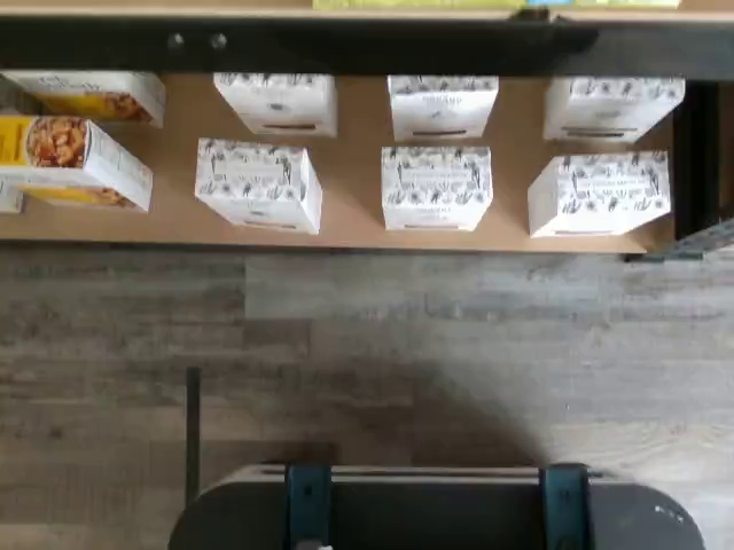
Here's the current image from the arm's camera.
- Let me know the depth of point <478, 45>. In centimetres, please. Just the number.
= 32.7
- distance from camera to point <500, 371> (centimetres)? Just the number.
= 99.2
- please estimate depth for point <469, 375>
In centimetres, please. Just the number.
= 99.4
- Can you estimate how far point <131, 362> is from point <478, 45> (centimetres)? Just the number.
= 83.2
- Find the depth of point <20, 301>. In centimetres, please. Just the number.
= 103.3
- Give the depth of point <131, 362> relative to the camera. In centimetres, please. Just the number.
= 101.7
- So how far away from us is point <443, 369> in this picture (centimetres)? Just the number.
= 99.6
